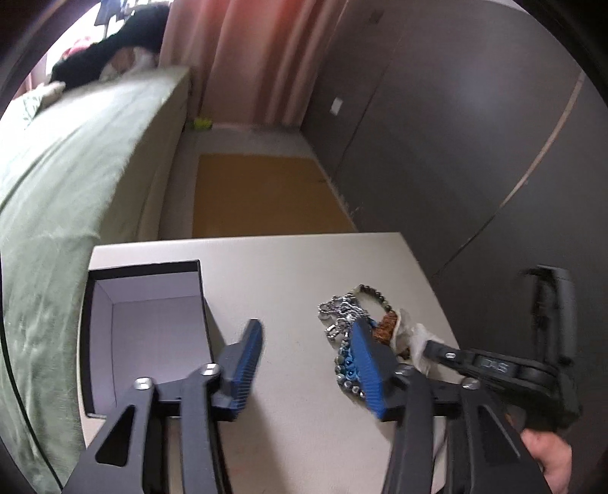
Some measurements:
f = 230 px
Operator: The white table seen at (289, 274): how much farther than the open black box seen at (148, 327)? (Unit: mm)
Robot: 83 mm
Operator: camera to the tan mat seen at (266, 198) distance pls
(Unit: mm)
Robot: 967 mm
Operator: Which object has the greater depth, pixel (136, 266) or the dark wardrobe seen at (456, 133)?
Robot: the dark wardrobe seen at (456, 133)
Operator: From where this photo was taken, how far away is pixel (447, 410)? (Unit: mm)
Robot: 61 mm
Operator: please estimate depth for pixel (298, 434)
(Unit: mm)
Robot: 157 mm
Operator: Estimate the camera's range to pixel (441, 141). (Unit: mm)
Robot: 555 mm
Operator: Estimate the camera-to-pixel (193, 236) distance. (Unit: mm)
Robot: 750 mm
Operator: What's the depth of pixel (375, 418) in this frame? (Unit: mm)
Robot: 180 mm
